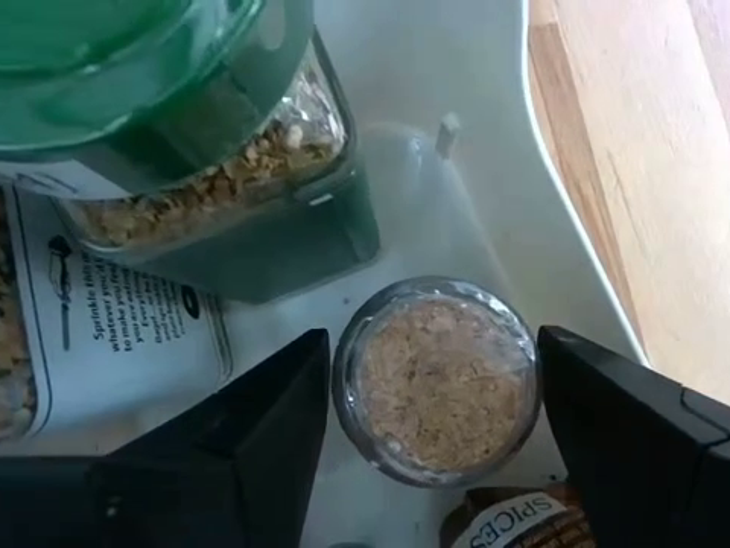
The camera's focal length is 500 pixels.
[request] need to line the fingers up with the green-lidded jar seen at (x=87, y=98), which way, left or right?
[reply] Left
